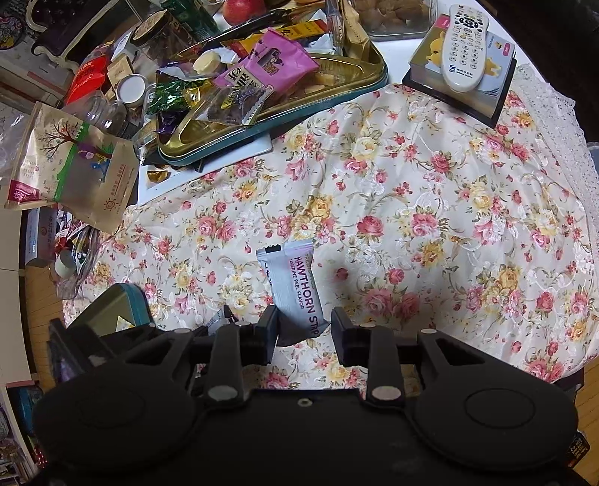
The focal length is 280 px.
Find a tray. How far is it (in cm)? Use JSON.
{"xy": [194, 139], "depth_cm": 29.1}
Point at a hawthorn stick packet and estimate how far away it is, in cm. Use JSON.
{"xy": [285, 264], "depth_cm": 14.9}
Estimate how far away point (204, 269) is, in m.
0.323
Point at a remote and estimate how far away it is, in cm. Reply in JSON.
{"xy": [464, 48], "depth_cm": 20.4}
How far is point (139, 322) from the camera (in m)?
0.313
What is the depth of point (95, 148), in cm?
31.6
